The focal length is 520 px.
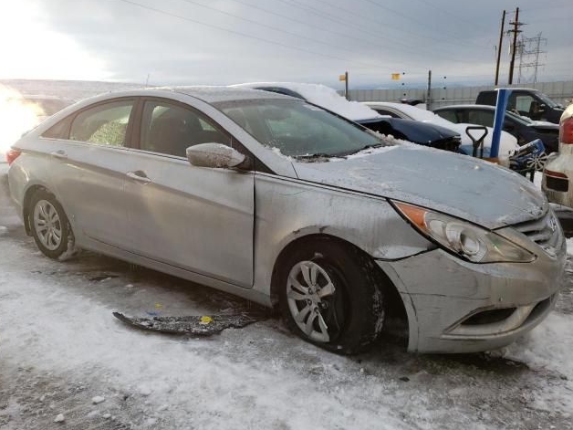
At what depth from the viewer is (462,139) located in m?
8.55

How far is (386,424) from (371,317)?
56 centimetres

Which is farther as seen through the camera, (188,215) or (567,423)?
(188,215)

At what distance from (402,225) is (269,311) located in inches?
54.5

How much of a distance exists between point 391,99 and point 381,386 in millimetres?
36754

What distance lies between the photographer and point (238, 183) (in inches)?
125

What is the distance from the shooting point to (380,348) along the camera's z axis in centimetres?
311

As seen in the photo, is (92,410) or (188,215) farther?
(188,215)

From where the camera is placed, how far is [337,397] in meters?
2.59

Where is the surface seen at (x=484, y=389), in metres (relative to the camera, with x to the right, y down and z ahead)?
(1.01, 0.89, 2.66)

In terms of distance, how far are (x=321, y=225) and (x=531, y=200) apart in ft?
4.23

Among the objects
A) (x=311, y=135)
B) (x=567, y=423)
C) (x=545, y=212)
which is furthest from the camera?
(x=311, y=135)

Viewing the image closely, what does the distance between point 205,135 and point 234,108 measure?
30 centimetres

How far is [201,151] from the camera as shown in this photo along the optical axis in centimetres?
315

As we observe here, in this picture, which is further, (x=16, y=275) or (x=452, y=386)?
(x=16, y=275)

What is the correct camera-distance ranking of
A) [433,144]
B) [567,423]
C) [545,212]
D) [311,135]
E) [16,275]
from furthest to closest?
1. [433,144]
2. [16,275]
3. [311,135]
4. [545,212]
5. [567,423]

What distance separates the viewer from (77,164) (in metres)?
4.16

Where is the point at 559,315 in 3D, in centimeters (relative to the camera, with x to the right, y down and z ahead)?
(183, 67, 350)

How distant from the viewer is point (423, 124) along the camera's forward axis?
23.4 feet

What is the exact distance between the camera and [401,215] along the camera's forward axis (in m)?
2.62

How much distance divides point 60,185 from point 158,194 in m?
1.23

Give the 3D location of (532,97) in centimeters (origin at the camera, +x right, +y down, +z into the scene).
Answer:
(648, -310, 1374)

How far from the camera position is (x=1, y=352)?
306 cm
